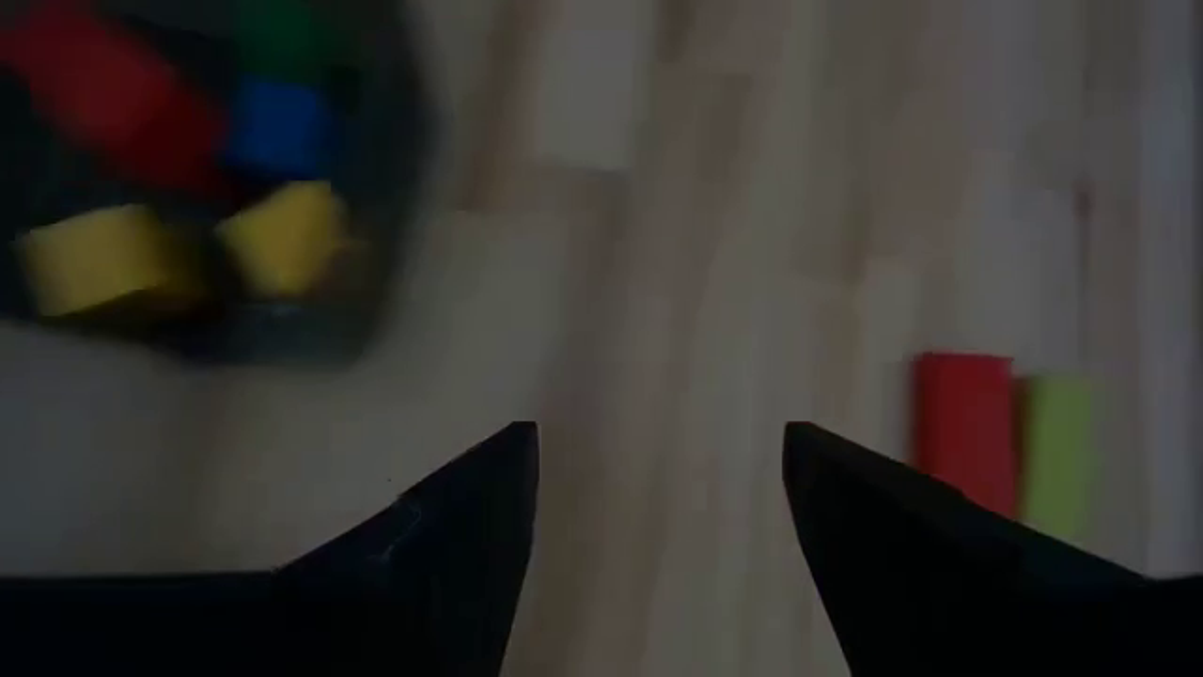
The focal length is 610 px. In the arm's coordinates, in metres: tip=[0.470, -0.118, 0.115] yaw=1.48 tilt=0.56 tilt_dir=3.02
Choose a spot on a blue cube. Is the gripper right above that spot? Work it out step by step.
Blue cube: at (282, 119)
Spot straight below the gripper: (629, 455)
Offset right in the picture ≈ -0.120 m
Offset up in the picture ≈ 0.112 m
Picture right, in the arm's axes = (cos(yaw), sin(yaw)) = (cos(1.48), sin(1.48)) = (0.091, 0.996)
Picture up, in the arm's axes = (-sin(yaw), cos(yaw)) = (-0.996, 0.091)
Move = offset right * picture right + offset up * picture up = -0.120 * (0.091, 0.996) + 0.112 * (-0.996, 0.091) = (-0.122, -0.109) m
Goal = tip + move = (0.470, -0.118) + (-0.122, -0.109) = (0.348, -0.227) m
Length of the move = sqrt((-0.122)^2 + (-0.109)^2) = 0.164 m
Lined up (within 0.02 m)? 0.164 >= 0.02, so no
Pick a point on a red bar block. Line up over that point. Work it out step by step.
Red bar block: at (967, 457)
Spot straight below the gripper: (629, 455)
Offset right in the picture ≈ 0.120 m
Offset up in the picture ≈ 0.000 m
Picture right, in the arm's axes = (cos(yaw), sin(yaw)) = (cos(1.48), sin(1.48)) = (0.091, 0.996)
Picture up, in the arm's axes = (-sin(yaw), cos(yaw)) = (-0.996, 0.091)
Move = offset right * picture right + offset up * picture up = 0.120 * (0.091, 0.996) + 0.000 * (-0.996, 0.091) = (0.011, 0.120) m
Goal = tip + move = (0.470, -0.118) + (0.011, 0.120) = (0.481, 0.002) m
Length of the move = sqrt(0.011^2 + 0.120^2) = 0.121 m
Lined up to begin with (within 0.02 m)? 0.121 >= 0.02, so no
